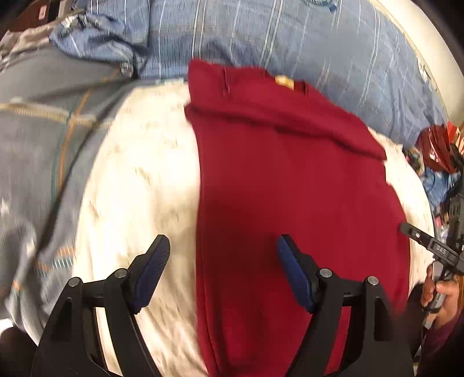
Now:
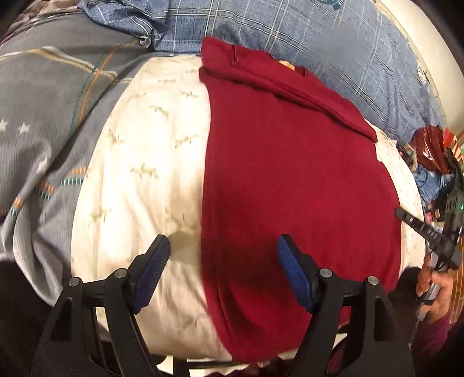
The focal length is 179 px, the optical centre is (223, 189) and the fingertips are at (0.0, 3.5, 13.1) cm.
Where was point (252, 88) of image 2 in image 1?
[248, 124]
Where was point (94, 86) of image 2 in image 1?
[70, 140]
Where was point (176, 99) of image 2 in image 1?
[160, 151]
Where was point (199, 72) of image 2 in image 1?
[185, 111]
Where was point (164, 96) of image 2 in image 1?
[147, 147]
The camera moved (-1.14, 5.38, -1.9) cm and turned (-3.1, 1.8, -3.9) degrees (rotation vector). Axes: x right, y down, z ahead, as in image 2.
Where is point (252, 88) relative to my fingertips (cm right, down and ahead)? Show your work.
In image 1: (248, 124)
Lens distortion: too large to triangulate
Depth by eye ≈ 21.3 cm
Right of the camera ≈ 4.0 cm
Down from the camera ≈ -13.7 cm
From the fingertips = (right, down, depth) - fingertips = (4.0, -13.7, 21.3) - (0.0, 3.5, 13.1) = (4.0, -17.2, 8.2) cm
Between the fingers? no
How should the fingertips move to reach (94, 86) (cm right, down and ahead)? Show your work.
In image 1: (70, 140)
Lens distortion: large, but it has little effect on this depth
With the camera's turn undone = (70, 140) rotated by (3.1, -1.8, 3.9) degrees = (61, 117)
Disparity in x = 61 - 94 = -33 px
Pixels from centre = 61 - 223 = -162 px
Depth = (focal length × move right - pixels from centre × move ahead) / disparity = (179 × (-1.14) - (-162) × (-1.9)) / (-33) = (-204.06 - 307.8) / (-33) = -511.86 / (-33) = 15.5 cm
Right of the camera ≈ -16.6 cm
Down from the camera ≈ -13.2 cm
From the fingertips = (right, down, depth) - fingertips = (-16.6, -13.2, 15.5) - (0.0, 3.5, 13.1) = (-16.6, -16.7, 2.4) cm
Between the fingers? no
